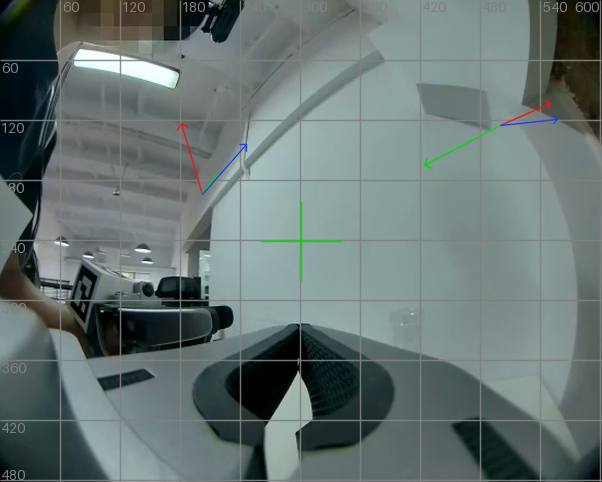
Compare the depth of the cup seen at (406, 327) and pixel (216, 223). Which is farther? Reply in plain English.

The more distant is pixel (216, 223).

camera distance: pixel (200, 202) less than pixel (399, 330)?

No.

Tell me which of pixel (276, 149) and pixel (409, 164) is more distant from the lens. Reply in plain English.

Pixel (276, 149) is deeper.

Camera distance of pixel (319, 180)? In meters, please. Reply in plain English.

The camera is 0.760 meters from pixel (319, 180).

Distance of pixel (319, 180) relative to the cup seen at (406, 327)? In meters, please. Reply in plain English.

0.693 meters or so.

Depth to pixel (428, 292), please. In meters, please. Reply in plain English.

I'd say 0.405 meters.

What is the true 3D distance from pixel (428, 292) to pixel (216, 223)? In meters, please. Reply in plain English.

approx 2.003 meters

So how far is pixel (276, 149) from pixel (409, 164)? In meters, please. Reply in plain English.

Roughly 0.897 meters.

